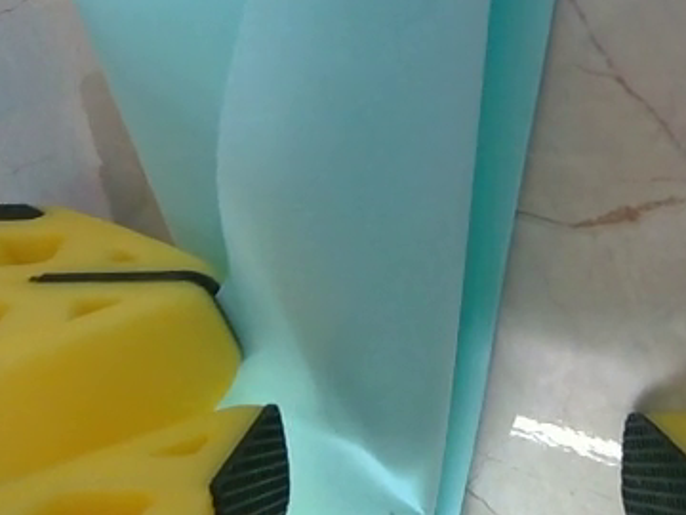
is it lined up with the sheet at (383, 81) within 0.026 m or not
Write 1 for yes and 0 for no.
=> 0
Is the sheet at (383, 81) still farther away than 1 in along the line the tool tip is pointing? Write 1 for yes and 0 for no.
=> 0
